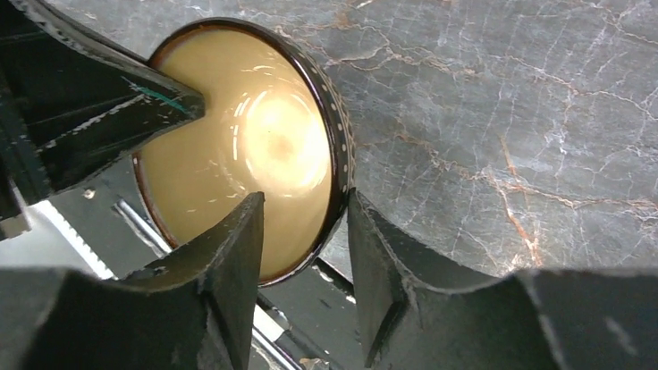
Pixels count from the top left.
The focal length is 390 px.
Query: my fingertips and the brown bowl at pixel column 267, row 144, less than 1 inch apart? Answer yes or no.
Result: No
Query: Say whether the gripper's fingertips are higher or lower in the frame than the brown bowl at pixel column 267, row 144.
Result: Lower
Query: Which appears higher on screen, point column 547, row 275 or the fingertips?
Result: The fingertips
